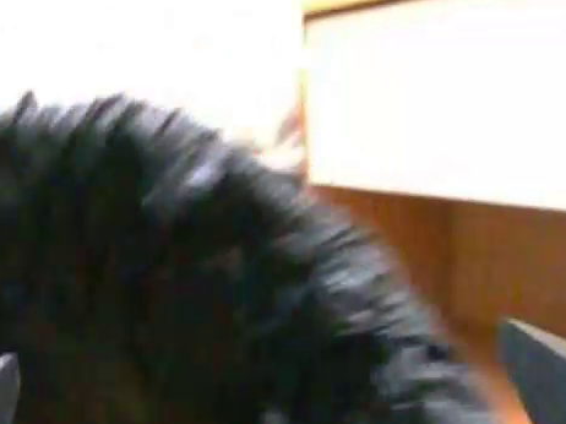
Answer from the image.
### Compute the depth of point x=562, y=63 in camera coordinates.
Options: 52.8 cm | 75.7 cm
52.8 cm

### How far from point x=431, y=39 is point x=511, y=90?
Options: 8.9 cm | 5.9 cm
8.9 cm

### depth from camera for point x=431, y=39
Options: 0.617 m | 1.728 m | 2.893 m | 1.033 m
0.617 m

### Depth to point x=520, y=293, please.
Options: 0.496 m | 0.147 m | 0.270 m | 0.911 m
0.911 m

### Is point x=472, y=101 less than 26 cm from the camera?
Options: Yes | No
No

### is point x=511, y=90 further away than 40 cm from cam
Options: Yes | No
Yes

